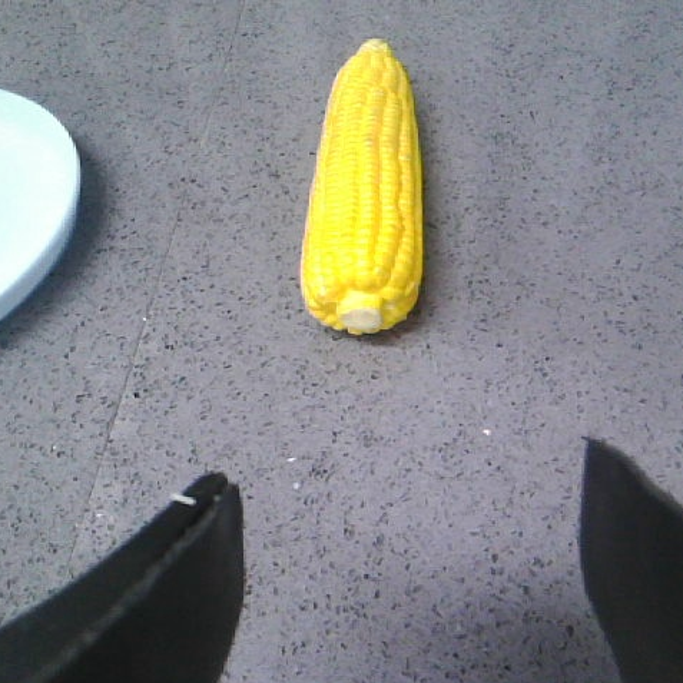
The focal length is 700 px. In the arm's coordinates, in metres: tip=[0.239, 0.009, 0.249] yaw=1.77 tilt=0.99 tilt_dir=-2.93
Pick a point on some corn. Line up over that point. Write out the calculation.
Corn: at (364, 232)
Going straight down, the gripper lands at: (434, 682)
Gap right in the image: about -0.021 m
Gap up in the image: about 0.151 m
Image right, in the arm's axes = (cos(yaw), sin(yaw)) = (cos(1.77), sin(1.77)) = (-0.198, 0.980)
Image up, in the arm's axes = (-sin(yaw), cos(yaw)) = (-0.980, -0.198)
Move = gap right * image right + gap up * image up = -0.021 * (-0.198, 0.980) + 0.151 * (-0.980, -0.198) = (-0.144, -0.050) m
New position = tip + move = (0.239, 0.009) + (-0.144, -0.050) = (0.095, -0.041) m
Length of the move = sqrt((-0.144)^2 + (-0.050)^2) = 0.152 m
Lined up before moving (within 0.02 m)? 0.152 >= 0.02, so no
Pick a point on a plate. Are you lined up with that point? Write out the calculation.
Plate: at (13, 158)
Going straight down, the gripper lands at: (434, 682)
Gap right in the image: about -0.203 m
Gap up in the image: about 0.241 m
Image right, in the arm's axes = (cos(yaw), sin(yaw)) = (cos(1.77), sin(1.77)) = (-0.198, 0.980)
Image up, in the arm's axes = (-sin(yaw), cos(yaw)) = (-0.980, -0.198)
Move = gap right * image right + gap up * image up = -0.203 * (-0.198, 0.980) + 0.241 * (-0.980, -0.198) = (-0.196, -0.247) m
New position = tip + move = (0.239, 0.009) + (-0.196, -0.247) = (0.043, -0.238) m
Length of the move = sqrt((-0.196)^2 + (-0.247)^2) = 0.315 m
Lined up (within 0.02 m)? 0.315 >= 0.02, so no
